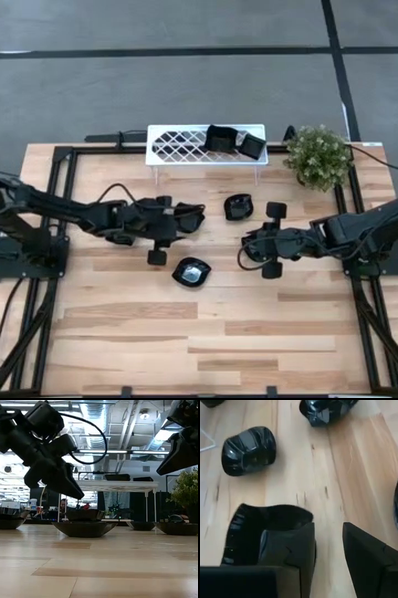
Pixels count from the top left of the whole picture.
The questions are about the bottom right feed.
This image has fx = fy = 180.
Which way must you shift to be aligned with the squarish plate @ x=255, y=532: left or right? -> Left.
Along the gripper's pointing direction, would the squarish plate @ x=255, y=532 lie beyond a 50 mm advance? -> Yes.
